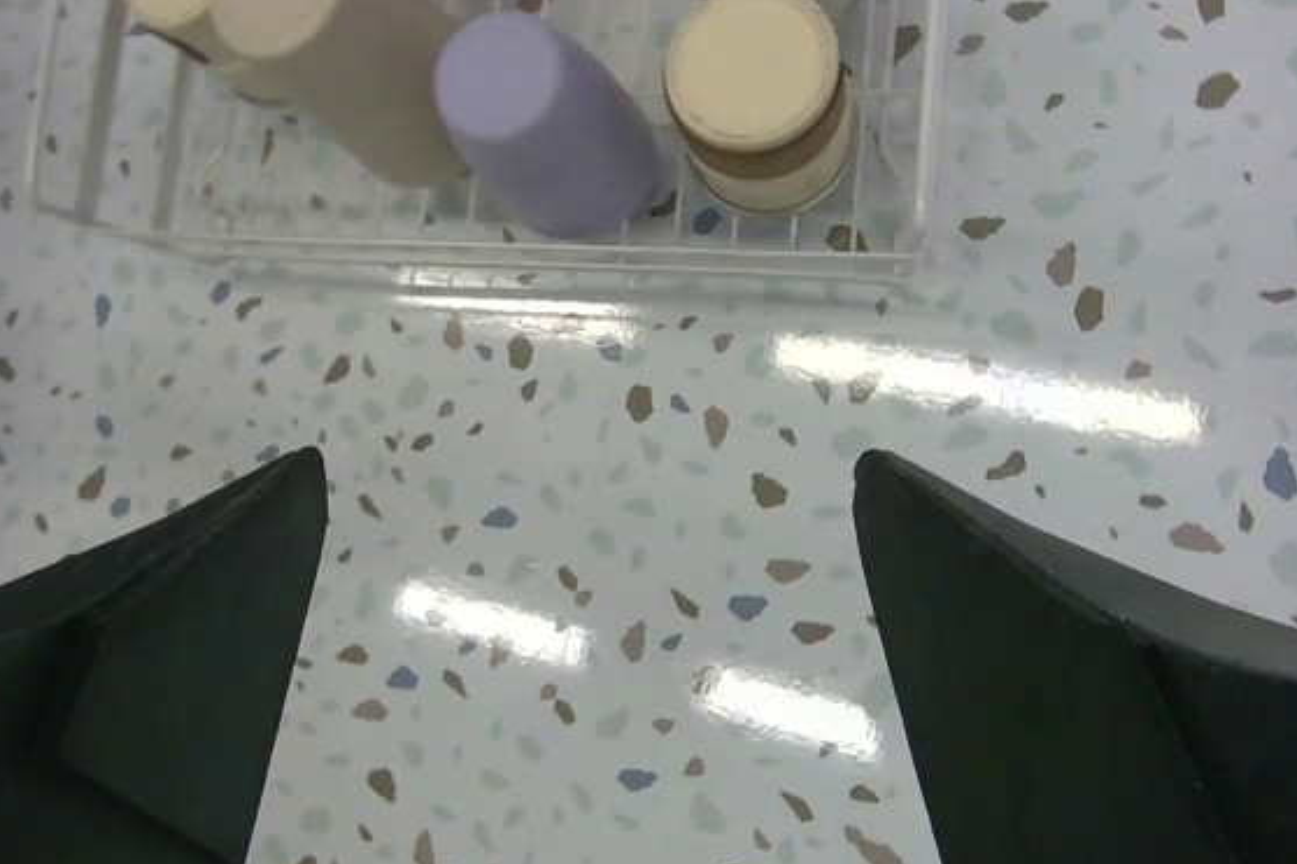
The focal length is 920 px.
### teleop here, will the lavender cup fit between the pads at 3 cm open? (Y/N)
N.

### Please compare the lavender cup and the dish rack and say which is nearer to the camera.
The lavender cup.

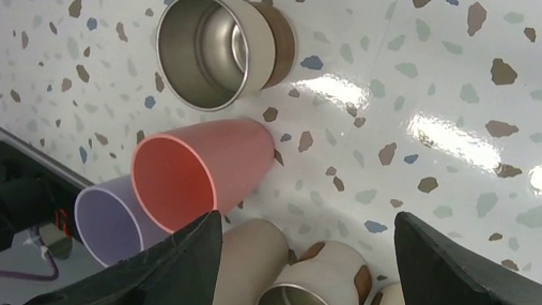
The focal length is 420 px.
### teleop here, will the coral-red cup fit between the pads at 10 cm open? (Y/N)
Y.

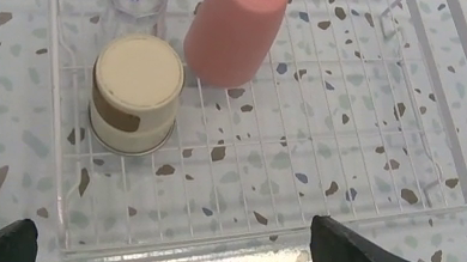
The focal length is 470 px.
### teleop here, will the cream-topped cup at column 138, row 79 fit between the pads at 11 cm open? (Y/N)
Y.

